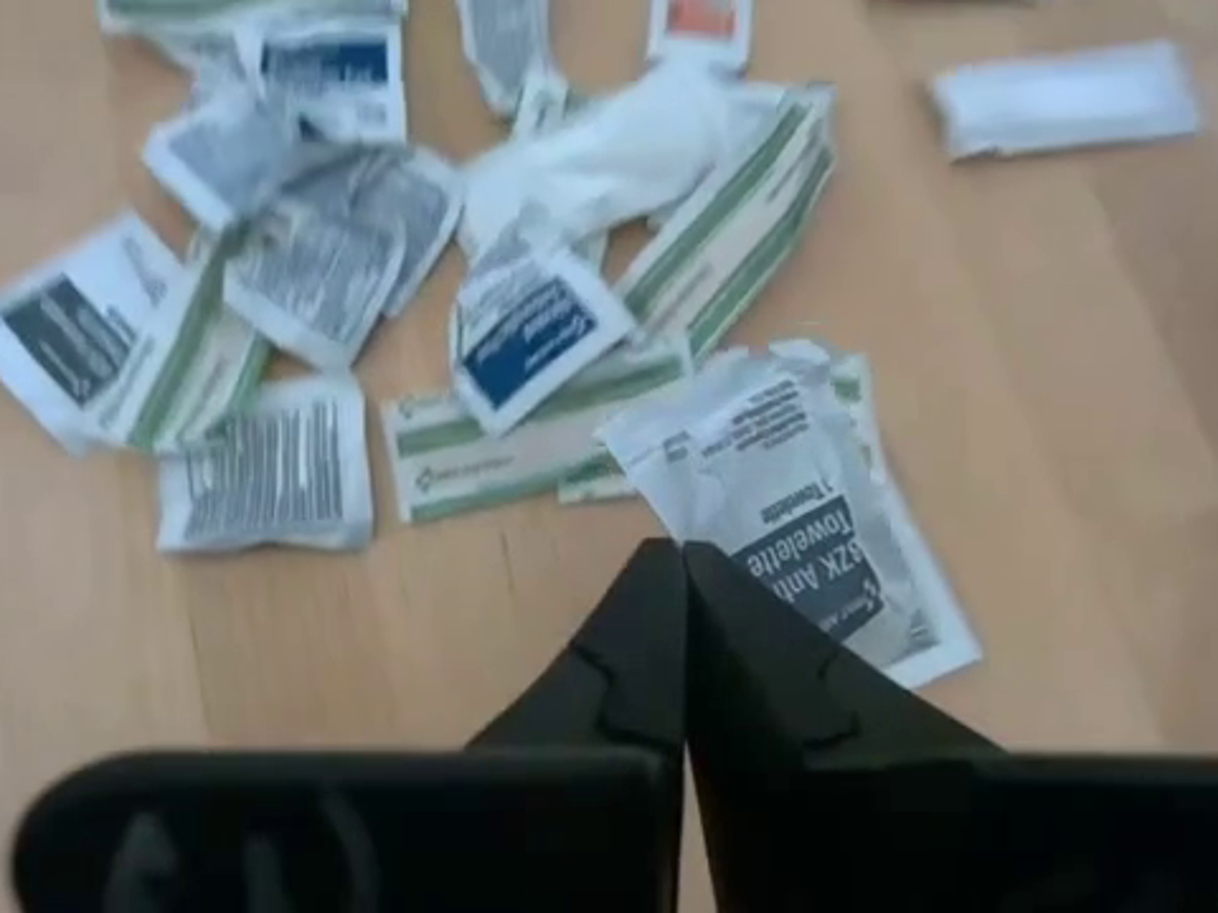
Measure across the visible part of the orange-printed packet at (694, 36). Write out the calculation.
Actual span ≈ 3.1 cm
Endpoints: (650, 36), (749, 36)
Apparent span = 749 - 650 = 99 px
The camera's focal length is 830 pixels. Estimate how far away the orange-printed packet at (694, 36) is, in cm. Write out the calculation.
Distance = focal length × actual span / apparent span = 830 × 3.1 / 99 = 26.0 cm
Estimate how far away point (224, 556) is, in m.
0.212
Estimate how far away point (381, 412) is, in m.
0.221
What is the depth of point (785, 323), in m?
0.233
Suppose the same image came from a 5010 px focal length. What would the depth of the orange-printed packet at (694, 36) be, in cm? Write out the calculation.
Distance = focal length × actual span / apparent span = 5010 × 3.1 / 99 = 156.9 cm
